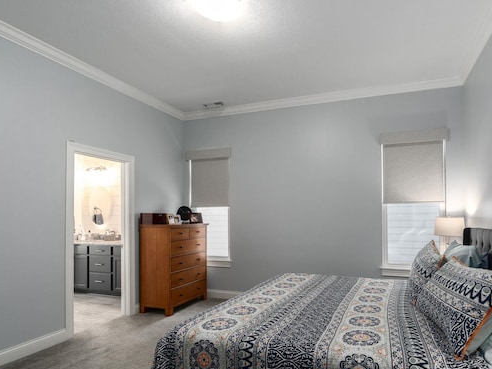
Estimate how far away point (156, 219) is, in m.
4.145
